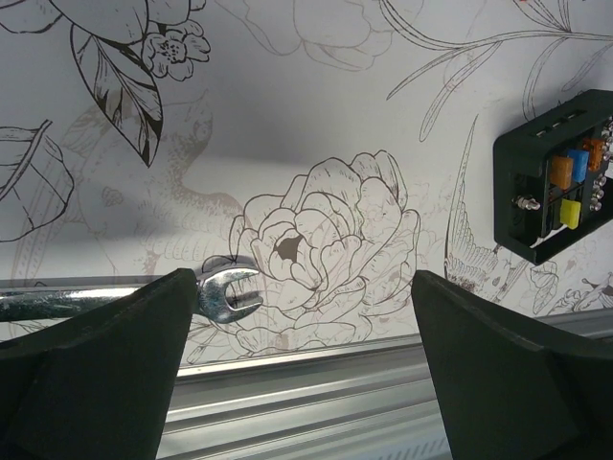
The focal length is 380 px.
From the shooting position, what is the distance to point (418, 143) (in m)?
0.204

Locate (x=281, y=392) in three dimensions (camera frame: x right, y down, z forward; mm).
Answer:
(-17, 106, 246)

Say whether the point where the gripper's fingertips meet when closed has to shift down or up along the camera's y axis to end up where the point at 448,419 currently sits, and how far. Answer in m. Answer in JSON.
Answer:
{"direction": "down", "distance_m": 0.039}

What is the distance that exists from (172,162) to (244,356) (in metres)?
0.122

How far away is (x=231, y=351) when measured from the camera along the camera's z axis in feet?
0.702

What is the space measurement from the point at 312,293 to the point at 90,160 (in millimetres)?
132

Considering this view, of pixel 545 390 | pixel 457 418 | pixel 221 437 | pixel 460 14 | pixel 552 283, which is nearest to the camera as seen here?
pixel 545 390

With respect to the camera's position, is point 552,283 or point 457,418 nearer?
point 457,418

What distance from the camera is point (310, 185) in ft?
0.616

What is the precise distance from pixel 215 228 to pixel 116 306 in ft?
0.257

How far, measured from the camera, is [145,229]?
16.3 centimetres

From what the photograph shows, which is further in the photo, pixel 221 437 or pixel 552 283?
pixel 552 283

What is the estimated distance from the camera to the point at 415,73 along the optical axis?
0.605 feet

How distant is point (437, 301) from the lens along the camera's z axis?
0.399 ft

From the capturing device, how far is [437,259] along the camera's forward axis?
0.252m

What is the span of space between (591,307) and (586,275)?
60 millimetres

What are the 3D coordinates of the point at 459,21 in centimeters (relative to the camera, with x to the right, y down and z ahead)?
(7.5, -10.3, 18.2)

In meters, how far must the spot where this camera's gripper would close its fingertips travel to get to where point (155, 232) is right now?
0.065

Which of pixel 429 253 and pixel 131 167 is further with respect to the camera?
pixel 429 253

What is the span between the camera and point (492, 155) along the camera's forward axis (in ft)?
0.759

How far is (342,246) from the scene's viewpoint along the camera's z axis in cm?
21.3

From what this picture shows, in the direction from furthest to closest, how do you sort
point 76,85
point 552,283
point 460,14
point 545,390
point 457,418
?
point 552,283 → point 460,14 → point 76,85 → point 457,418 → point 545,390

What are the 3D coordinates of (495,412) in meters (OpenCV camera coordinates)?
(0.043, 0.041, 0.085)

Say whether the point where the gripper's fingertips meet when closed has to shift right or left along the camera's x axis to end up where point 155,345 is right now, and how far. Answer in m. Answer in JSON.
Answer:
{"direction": "left", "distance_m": 0.039}

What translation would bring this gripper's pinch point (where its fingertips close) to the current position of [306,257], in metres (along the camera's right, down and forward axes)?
(0.006, -0.004, 0.056)

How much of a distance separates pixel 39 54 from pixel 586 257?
1.352ft

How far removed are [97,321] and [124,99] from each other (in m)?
0.088
